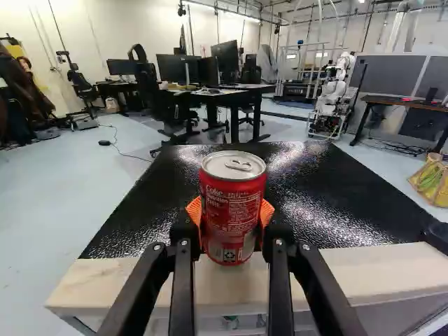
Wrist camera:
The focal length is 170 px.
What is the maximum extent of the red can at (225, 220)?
11.0cm
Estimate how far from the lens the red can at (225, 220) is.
13.4cm
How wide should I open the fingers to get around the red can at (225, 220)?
4.9cm
